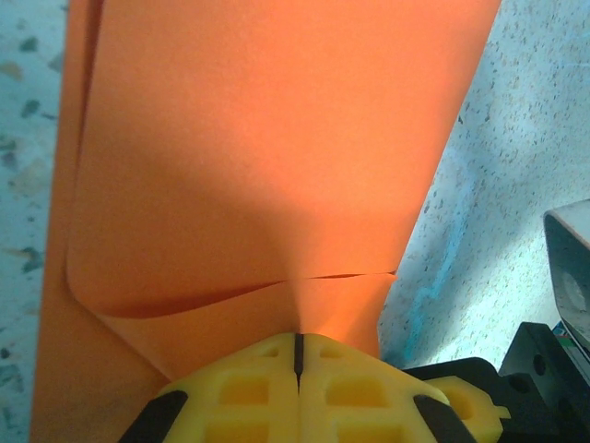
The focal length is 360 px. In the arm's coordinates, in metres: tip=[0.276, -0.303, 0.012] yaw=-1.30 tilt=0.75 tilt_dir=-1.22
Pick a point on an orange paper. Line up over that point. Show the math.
Orange paper: pixel (251, 147)
Spot straight below the gripper: (290, 345)
Error right in the image ≈ -0.010 m
Error up in the image ≈ 0.055 m
Image right, in the arm's axes = (cos(yaw), sin(yaw)) = (cos(-1.30), sin(-1.30)) = (0.267, -0.964)
Image up, in the arm's axes = (-sin(yaw), cos(yaw)) = (0.964, 0.267)
Move = error right · image right + error up · image up = -0.010 · (0.267, -0.964) + 0.055 · (0.964, 0.267) = (0.050, 0.024) m
New position = tip + move = (0.276, -0.303) + (0.050, 0.024) = (0.326, -0.279) m
Length of the move = √(0.050² + 0.024²) = 0.055 m
Lined up to begin with (within 0.02 m)? 0.055 ≥ 0.02, so no
